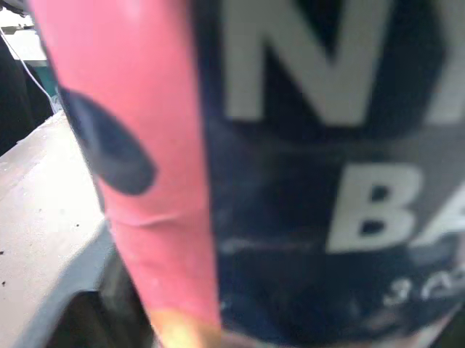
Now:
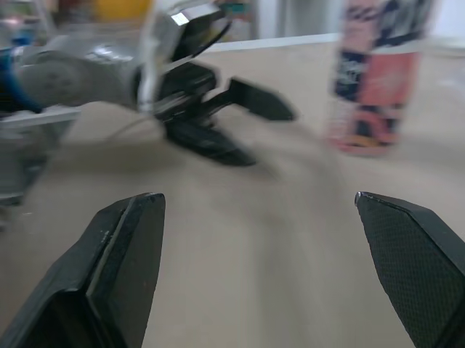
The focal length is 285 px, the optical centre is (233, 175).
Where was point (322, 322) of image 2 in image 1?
out of view
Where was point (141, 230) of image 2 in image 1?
on the gripper
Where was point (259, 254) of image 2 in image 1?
out of view
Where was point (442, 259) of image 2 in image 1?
on the gripper
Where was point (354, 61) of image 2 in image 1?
out of view
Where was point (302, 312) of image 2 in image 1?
out of view
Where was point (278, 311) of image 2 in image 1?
out of view
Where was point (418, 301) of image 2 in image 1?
on the gripper
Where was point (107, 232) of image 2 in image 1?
on the gripper
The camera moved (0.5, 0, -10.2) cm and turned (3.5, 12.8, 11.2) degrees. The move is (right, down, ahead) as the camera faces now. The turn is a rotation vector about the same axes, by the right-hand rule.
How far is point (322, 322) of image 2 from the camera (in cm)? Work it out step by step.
In image 1: out of view, so can't triangulate
Depth ≈ 13.7 cm
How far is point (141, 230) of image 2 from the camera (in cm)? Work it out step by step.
In image 1: it moves with the camera, so can't triangulate
Depth ≈ 7.3 cm
